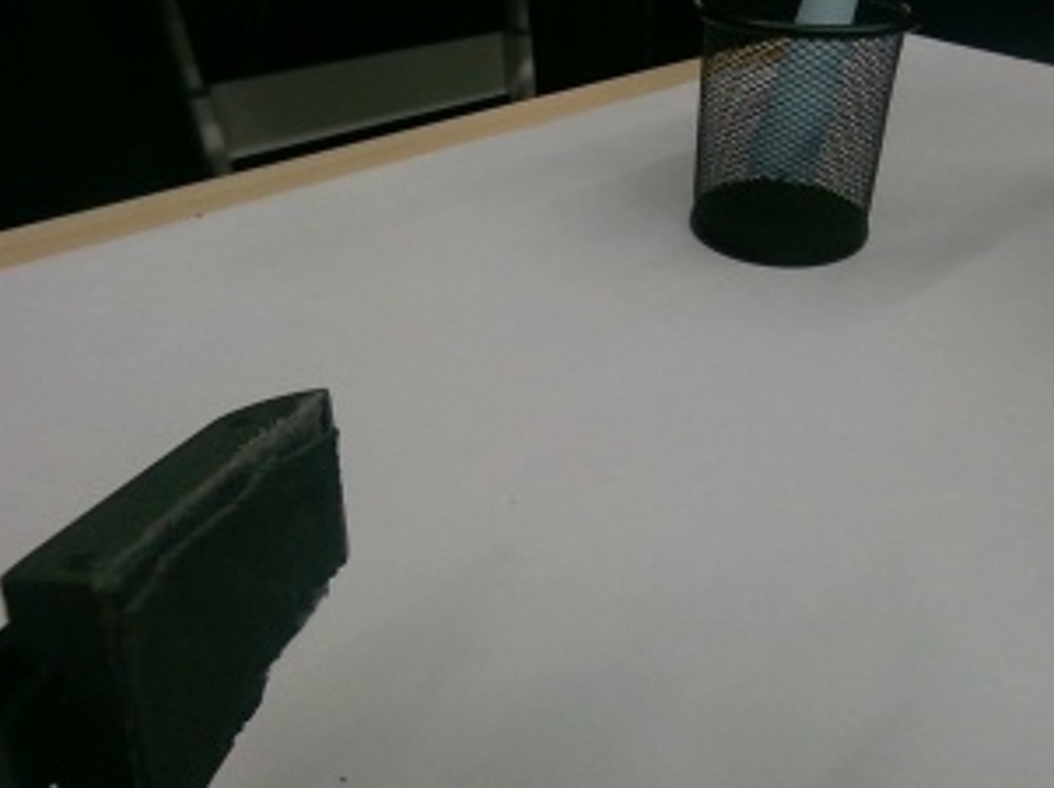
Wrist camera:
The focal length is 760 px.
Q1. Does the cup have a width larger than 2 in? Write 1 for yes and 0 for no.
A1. 1

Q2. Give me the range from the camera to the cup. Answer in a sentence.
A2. The scene depth at the cup is 11.2 in.

